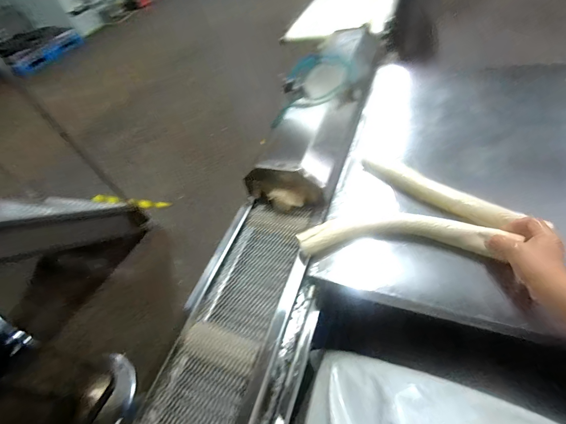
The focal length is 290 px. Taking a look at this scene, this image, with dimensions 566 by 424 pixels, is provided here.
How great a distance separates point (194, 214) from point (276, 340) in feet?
5.546

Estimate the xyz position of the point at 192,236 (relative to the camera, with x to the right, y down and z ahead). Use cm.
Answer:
(-60.5, 16.2, 195.8)

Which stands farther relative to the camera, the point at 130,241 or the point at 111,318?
the point at 130,241

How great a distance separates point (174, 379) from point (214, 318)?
0.388 ft

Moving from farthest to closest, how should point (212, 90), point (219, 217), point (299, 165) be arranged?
1. point (212, 90)
2. point (219, 217)
3. point (299, 165)

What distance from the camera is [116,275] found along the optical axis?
5.583ft

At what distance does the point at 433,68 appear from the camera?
2007mm

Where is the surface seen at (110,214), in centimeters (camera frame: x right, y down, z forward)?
(-102.8, 1.2, 174.7)

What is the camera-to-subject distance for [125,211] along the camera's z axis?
1.781 metres

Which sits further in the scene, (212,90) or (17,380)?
(212,90)

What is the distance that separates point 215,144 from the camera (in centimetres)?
258.3

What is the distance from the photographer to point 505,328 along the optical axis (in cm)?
45.5

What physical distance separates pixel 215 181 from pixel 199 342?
6.359 feet

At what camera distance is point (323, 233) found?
581 millimetres

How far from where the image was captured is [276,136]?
2.673ft

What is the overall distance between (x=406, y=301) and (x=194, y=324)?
1.312ft

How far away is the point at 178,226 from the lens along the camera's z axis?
1963mm

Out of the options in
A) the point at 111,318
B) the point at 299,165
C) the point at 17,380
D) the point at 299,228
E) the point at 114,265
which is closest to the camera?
the point at 299,228

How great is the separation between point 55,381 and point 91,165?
104.0 centimetres

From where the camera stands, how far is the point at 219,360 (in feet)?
1.705

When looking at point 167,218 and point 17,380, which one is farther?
point 167,218

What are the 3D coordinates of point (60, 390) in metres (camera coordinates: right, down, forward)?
(-0.879, 0.705, 1.159)

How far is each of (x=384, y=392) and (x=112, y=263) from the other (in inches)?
66.49
